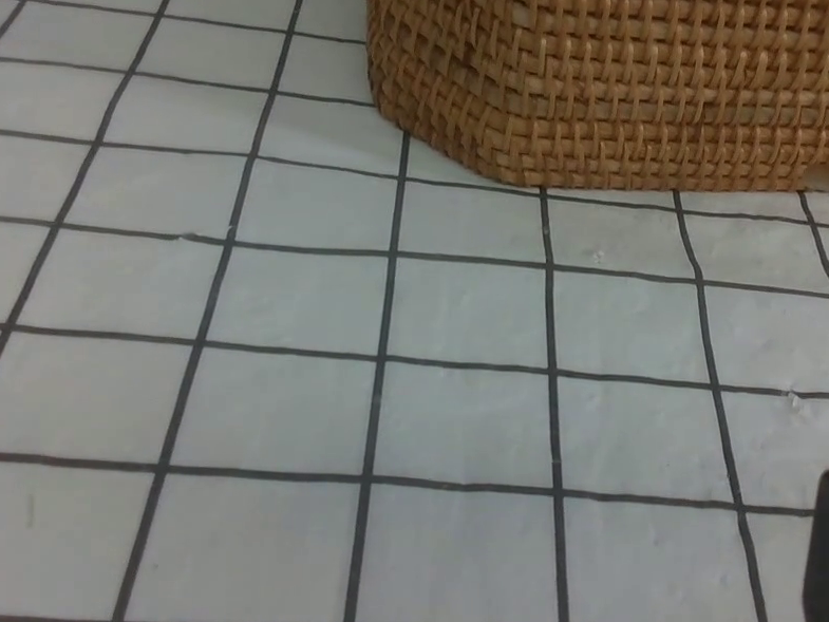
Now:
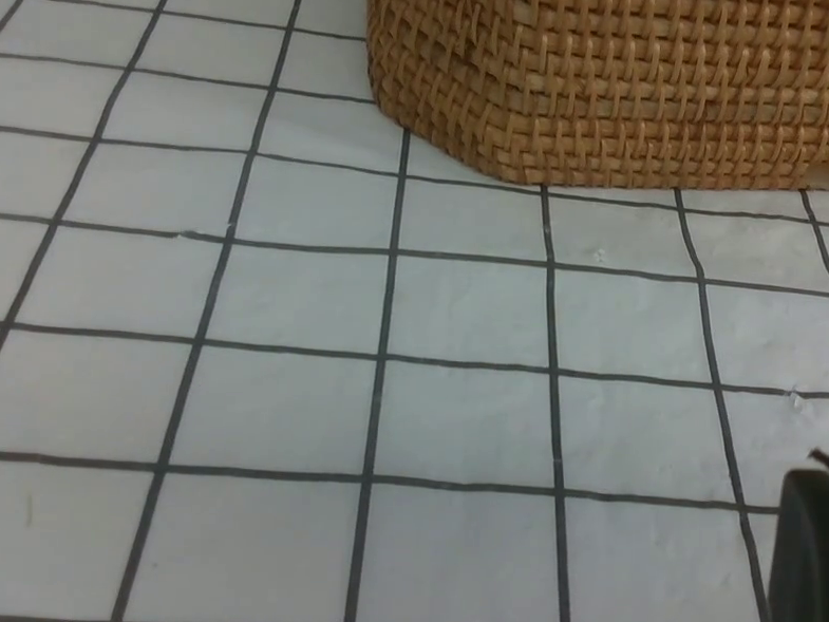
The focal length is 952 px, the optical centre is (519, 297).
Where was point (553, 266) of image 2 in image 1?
[552, 268]
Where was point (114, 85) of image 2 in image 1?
[115, 88]
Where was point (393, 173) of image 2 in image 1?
[392, 176]
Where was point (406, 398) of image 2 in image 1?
[405, 399]
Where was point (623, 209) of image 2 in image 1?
[622, 211]
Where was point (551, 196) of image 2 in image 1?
[550, 198]
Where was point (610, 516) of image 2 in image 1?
[609, 516]
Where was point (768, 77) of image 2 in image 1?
[766, 79]
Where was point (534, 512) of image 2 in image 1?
[533, 512]
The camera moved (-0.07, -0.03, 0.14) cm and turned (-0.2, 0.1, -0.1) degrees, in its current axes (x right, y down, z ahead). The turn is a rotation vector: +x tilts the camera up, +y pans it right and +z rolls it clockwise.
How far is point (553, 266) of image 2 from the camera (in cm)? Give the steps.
In image 1: (552, 268)
Lens distortion: small
Corrected for the turn = (552, 268) rotated by (0.2, -0.1, 0.1) degrees = (550, 265)
Parallax in x = 550 - 553 = -3 px, too small to triangulate
Depth by eye: about 30.8 cm
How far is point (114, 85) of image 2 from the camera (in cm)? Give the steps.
In image 1: (115, 88)
Lens distortion: small
Corrected for the turn = (115, 88) rotated by (0.2, -0.1, 0.1) degrees = (113, 84)
Parallax in x = 113 - 114 = -1 px, too small to triangulate
Depth by eye: about 33.9 cm
